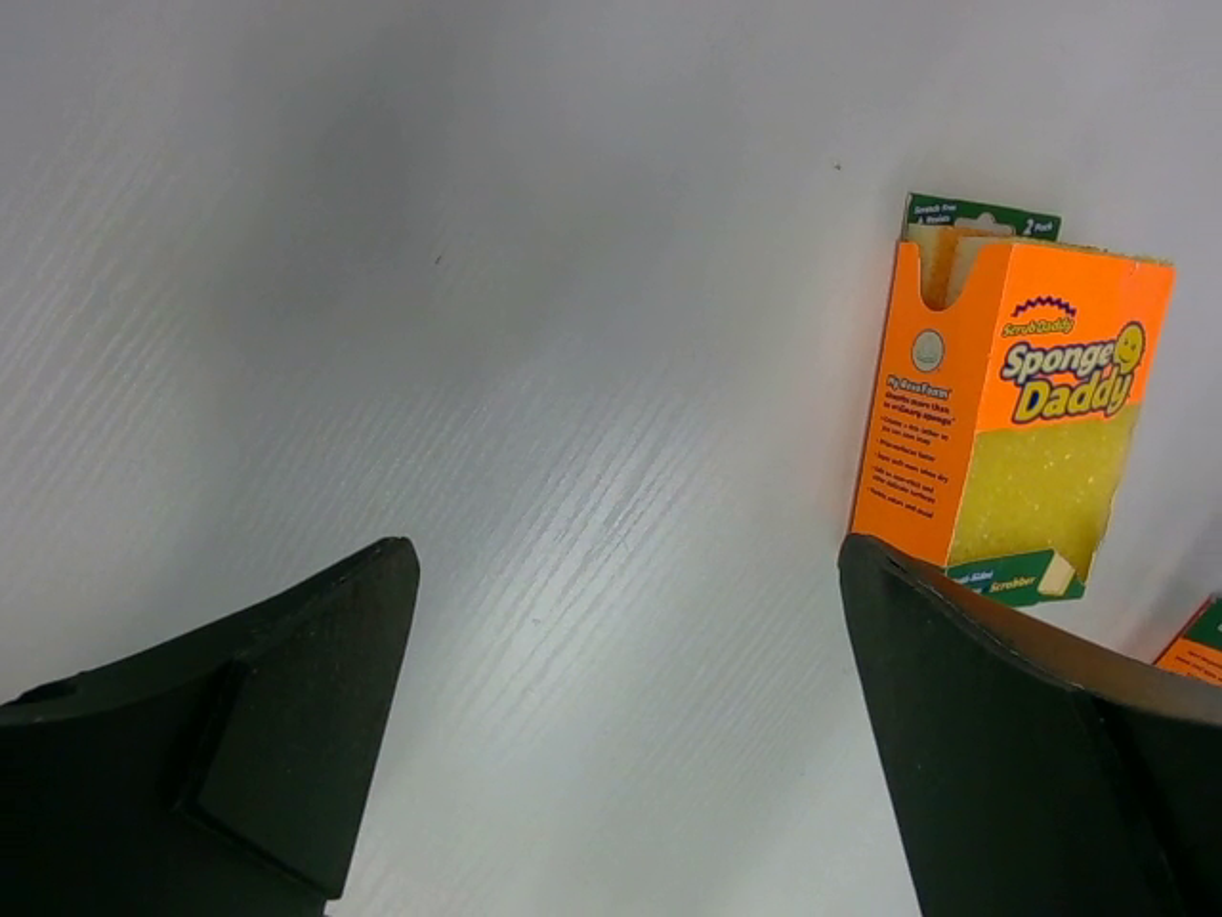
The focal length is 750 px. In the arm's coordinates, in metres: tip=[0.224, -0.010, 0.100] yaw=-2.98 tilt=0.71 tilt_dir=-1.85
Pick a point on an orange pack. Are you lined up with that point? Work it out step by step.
Orange pack: pixel (1012, 367)
Spot straight below the gripper: (528, 459)
Offset right in the picture ≈ 0.136 m
Offset up in the picture ≈ 0.027 m
Picture right, in the arm's axes = (cos(yaw), sin(yaw)) = (cos(-2.98), sin(-2.98)) = (-0.987, -0.161)
Picture up, in the arm's axes = (-sin(yaw), cos(yaw)) = (0.161, -0.987)
Move = offset right × picture right + offset up × picture up = 0.136 × (-0.987, -0.161) + 0.027 × (0.161, -0.987) = (-0.130, -0.049) m
New position = tip + move = (0.224, -0.010) + (-0.130, -0.049) = (0.094, -0.059) m
Distance to move = √((-0.130)² + (-0.049)²) = 0.139 m
Lined up (within 0.02 m)? 0.139 ≥ 0.02, so no
